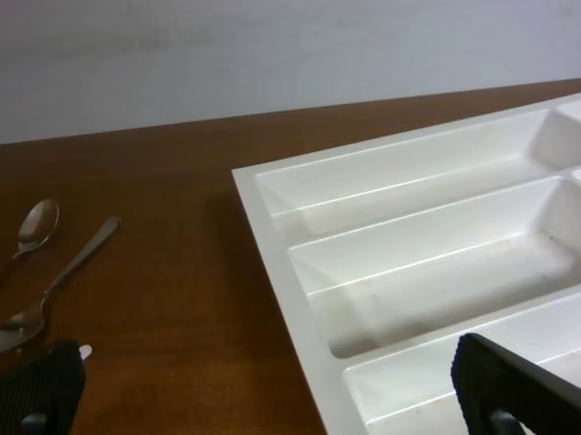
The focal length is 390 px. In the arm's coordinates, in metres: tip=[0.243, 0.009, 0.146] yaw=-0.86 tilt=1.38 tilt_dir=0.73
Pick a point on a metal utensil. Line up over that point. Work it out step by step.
Metal utensil: pixel (5, 337)
Where the gripper would land: below the image
Offset right in the image ≈ -0.213 m
Offset up in the image ≈ 0.120 m
Image right, in the arm's axes = (cos(yaw), sin(yaw)) = (cos(-0.86), sin(-0.86)) = (0.652, -0.758)
Image up, in the arm's axes = (-sin(yaw), cos(yaw)) = (0.758, 0.652)
Move = offset right × image right + offset up × image up = -0.213 × (0.652, -0.758) + 0.120 × (0.758, 0.652) = (-0.048, 0.240) m
Goal = tip + move = (0.243, 0.009) + (-0.048, 0.240) = (0.195, 0.249) m
Length of the move = √((-0.048)² + 0.240²) = 0.245 m
Already lined up (within 0.02 m)? 0.245 ≥ 0.02, so no
